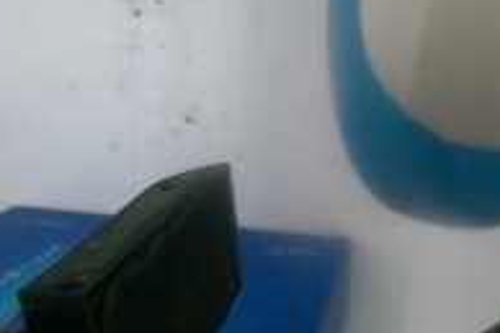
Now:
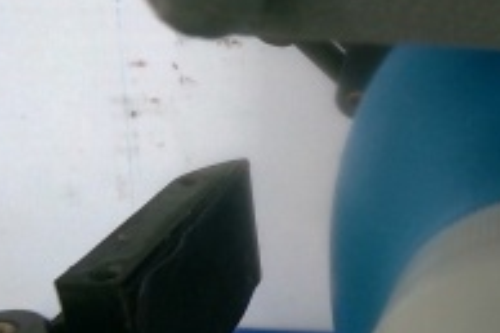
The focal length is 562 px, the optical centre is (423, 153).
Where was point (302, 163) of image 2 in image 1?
[297, 72]
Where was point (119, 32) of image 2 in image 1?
out of view
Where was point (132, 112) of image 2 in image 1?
[136, 11]
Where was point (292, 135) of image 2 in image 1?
[289, 44]
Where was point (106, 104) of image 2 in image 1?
[111, 1]
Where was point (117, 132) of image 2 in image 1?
[120, 30]
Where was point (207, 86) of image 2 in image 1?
out of view
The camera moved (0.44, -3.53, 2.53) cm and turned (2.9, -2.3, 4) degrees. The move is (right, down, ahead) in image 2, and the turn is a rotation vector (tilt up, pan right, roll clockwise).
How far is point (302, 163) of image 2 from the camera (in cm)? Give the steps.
In image 1: (297, 72)
Lens distortion: small
Corrected for the turn = (297, 72) rotated by (-2.9, 2.3, -4) degrees = (317, 109)
Disparity in y = 109 - 163 = -54 px
Pixels from centre = 109 - 153 = -44 px
Depth = (focal length * move down - pixels from centre * move ahead) / disparity = (562 * (-3.53) - (-44) * 2.53) / (-54) = (-1983.86 - (-111.32)) / (-54) = -1872.54 / (-54) = 34.7 cm
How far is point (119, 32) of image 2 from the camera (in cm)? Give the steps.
In image 1: out of view, so can't triangulate
Estimated depth ~ 33.9 cm
